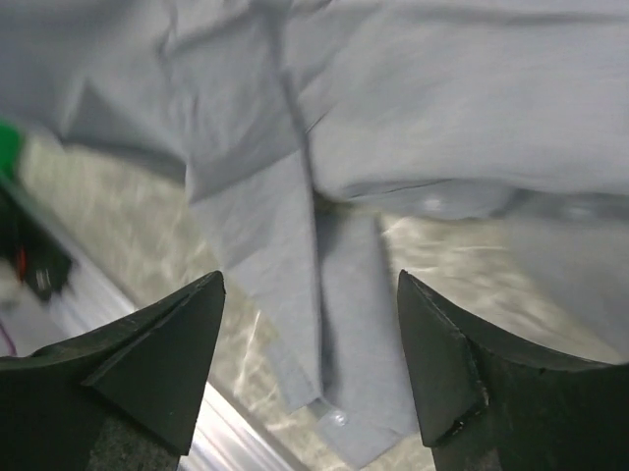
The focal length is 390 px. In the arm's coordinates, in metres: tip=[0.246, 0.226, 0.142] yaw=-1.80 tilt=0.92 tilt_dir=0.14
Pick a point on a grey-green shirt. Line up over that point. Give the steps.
Grey-green shirt: at (423, 108)
Going straight down, the gripper lands at: (399, 254)
Offset right in the picture ≈ 0.027 m
Offset up in the picture ≈ 0.083 m
Picture right, in the arm's axes = (cos(yaw), sin(yaw)) = (cos(-1.80), sin(-1.80)) = (-0.227, -0.974)
Picture up, in the arm's axes = (-sin(yaw), cos(yaw)) = (0.974, -0.227)
Move = offset right · picture right + offset up · picture up = 0.027 · (-0.227, -0.974) + 0.083 · (0.974, -0.227) = (0.075, -0.045) m
Target = tip + move = (0.246, 0.226) + (0.075, -0.045) = (0.321, 0.181) m
Length of the move = √(0.075² + (-0.045)²) = 0.087 m
Lined up before moving (within 0.02 m)? 0.087 ≥ 0.02, so no
